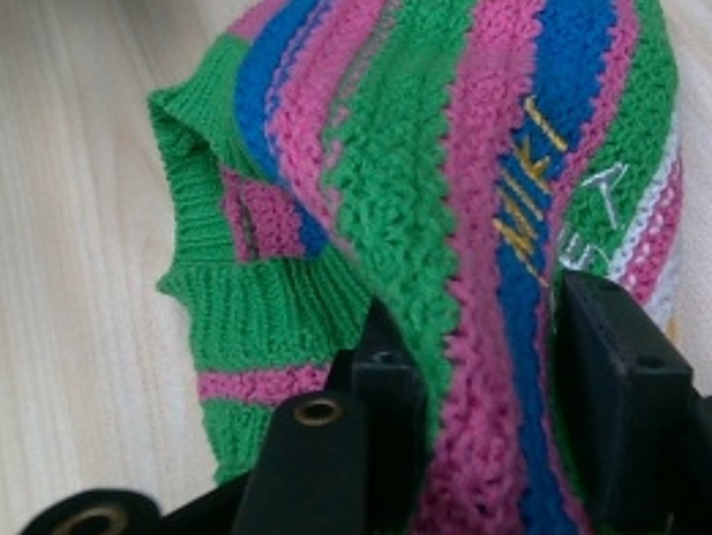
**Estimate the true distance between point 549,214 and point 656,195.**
around 2.8 cm

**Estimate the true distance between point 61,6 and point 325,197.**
around 18.4 cm

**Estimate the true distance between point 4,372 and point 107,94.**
around 9.0 cm

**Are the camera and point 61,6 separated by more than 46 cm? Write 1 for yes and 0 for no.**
0

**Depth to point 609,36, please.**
around 11.3 cm

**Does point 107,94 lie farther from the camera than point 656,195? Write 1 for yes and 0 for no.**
1

